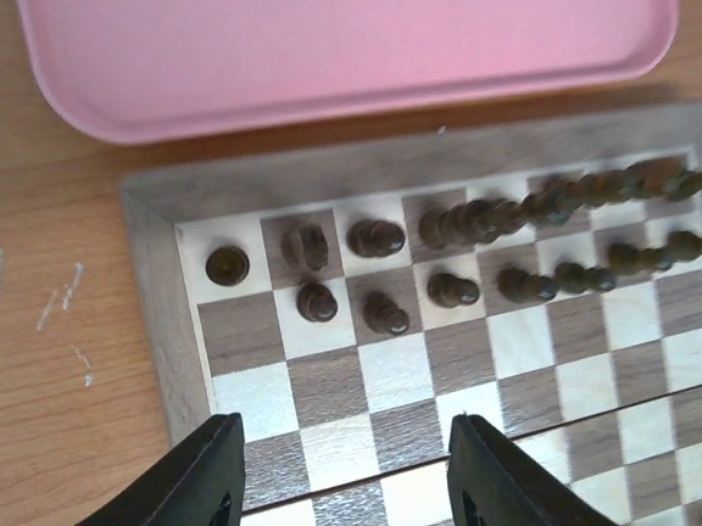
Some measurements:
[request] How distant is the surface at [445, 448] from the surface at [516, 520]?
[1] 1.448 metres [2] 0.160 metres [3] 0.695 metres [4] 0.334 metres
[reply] 2
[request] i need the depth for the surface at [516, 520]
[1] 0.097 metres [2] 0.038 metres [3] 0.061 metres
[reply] 3
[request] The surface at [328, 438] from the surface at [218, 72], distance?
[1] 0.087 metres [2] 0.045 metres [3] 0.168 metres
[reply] 3
